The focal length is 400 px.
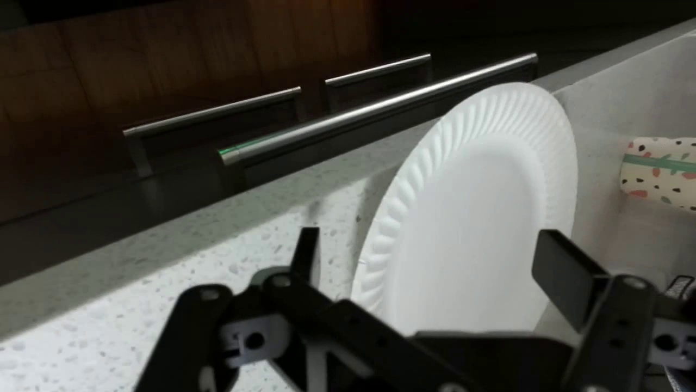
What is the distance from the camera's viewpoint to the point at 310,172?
19.7cm

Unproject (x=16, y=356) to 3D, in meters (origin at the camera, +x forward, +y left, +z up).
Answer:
(0.115, 0.096, -0.046)

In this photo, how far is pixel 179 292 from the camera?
141 millimetres

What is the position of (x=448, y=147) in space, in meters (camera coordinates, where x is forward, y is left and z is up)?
(0.211, -0.052, 0.027)

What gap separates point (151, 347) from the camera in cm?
13.8

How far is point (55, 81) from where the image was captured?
2.284 feet

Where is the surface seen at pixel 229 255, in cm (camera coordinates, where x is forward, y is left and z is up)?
(15.1, 4.6, -2.2)

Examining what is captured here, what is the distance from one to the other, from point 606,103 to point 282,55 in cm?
76.1

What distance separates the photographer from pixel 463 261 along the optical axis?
25.1cm

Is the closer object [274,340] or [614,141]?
[274,340]

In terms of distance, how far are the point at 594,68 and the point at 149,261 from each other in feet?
1.186

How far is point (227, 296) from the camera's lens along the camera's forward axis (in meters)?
0.107

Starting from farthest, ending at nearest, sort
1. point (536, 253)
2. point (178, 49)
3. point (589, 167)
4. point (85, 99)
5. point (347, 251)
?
point (178, 49)
point (85, 99)
point (589, 167)
point (347, 251)
point (536, 253)

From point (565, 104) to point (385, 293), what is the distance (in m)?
0.205

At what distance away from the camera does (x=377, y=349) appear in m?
0.082

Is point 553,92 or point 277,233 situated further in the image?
point 553,92

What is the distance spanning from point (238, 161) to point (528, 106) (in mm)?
171

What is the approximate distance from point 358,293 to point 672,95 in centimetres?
48.9

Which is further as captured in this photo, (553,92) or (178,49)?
(178,49)

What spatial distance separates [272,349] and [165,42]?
2.737ft

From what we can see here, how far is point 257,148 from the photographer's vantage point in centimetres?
22.9

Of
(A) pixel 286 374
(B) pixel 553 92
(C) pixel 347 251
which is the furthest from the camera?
(B) pixel 553 92

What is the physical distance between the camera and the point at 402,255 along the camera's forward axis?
0.691 feet
